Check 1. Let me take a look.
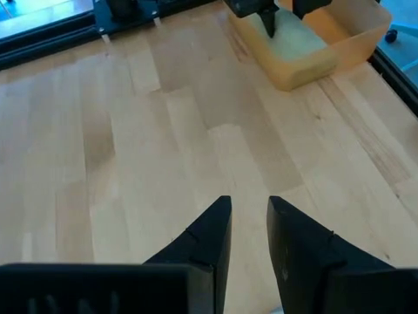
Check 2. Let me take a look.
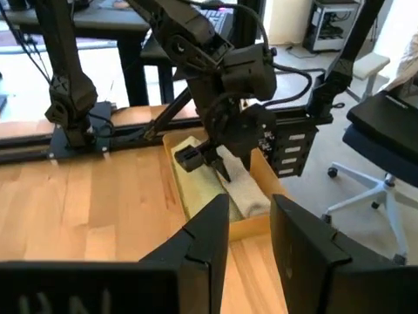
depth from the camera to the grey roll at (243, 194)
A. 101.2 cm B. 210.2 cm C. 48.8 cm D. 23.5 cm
C. 48.8 cm
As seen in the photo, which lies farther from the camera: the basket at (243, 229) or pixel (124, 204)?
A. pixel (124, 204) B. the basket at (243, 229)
A. pixel (124, 204)
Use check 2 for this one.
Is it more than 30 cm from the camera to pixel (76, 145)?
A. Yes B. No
A. Yes
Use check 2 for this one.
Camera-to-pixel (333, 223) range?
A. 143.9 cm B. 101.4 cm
A. 143.9 cm
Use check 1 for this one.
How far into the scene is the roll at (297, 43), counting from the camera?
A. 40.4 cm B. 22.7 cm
A. 40.4 cm
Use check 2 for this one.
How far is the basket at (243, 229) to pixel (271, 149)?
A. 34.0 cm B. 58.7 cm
A. 34.0 cm
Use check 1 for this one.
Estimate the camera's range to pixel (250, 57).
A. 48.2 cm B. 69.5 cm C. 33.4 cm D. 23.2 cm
A. 48.2 cm
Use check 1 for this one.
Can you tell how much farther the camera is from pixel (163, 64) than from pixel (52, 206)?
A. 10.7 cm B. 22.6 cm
A. 10.7 cm
